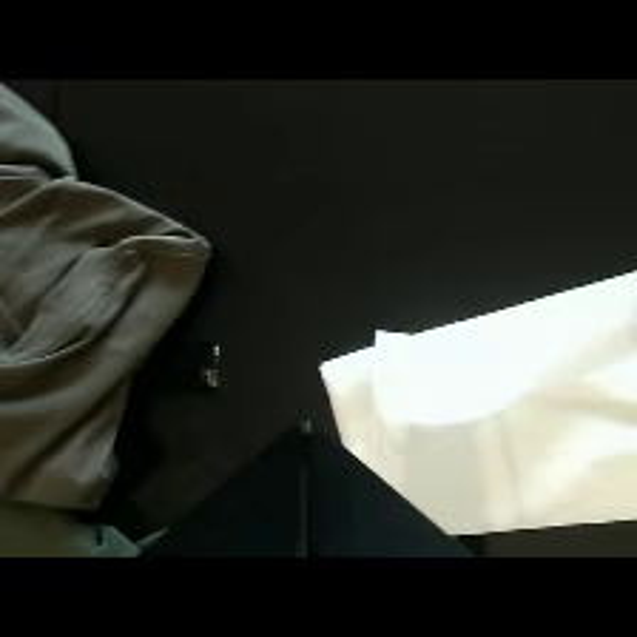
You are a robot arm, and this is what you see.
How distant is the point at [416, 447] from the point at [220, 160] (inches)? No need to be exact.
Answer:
~9 in
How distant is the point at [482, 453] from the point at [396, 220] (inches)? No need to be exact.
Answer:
~6 in
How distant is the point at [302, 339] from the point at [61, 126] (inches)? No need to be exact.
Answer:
~9 in
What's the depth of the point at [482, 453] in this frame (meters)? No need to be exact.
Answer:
~0.40 m
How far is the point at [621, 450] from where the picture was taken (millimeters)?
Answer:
~379 mm
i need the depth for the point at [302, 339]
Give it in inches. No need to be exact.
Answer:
~17 in
